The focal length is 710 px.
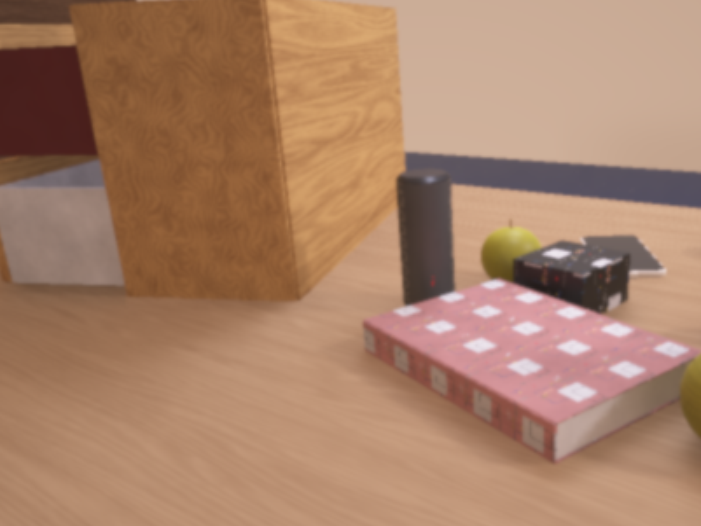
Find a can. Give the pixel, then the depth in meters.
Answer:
(425,235), 0.668 meters

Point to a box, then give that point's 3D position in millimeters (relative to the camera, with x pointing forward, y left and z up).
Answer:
(576, 275), at (622, -204, -11)

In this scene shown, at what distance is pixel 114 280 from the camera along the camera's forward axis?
0.836 meters

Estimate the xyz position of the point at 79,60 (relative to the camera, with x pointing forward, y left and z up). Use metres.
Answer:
(0.763, 0.270, 0.204)

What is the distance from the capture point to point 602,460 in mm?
429

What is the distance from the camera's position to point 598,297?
2.103 ft

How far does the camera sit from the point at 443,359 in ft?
1.720

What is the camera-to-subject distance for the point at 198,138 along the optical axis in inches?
28.90

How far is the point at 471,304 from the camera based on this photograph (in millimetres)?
625

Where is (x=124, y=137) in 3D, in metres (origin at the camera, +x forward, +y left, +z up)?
(0.758, 0.226, 0.127)

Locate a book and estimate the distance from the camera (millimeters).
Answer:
[532, 364], 502 millimeters

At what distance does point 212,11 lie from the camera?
27.13 inches

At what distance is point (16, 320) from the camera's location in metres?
0.775

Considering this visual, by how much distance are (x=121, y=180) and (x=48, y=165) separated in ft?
0.687
